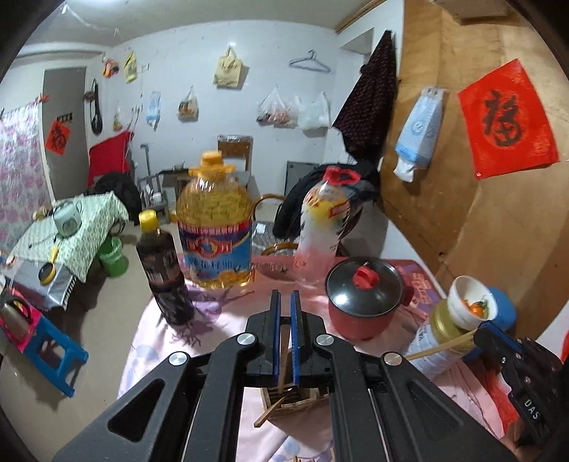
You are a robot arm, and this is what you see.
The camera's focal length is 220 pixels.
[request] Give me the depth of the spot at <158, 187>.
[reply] In camera coordinates, the spot at <158, 187> has a depth of 79.5 inches.
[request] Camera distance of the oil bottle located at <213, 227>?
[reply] From where the picture was taken, the oil bottle located at <213, 227> is about 15.8 inches away.
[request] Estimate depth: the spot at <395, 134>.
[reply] The camera is separated from the spot at <395, 134> by 35.8 inches.
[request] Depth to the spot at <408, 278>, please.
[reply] The spot at <408, 278> lies at roughly 24.5 inches from the camera.
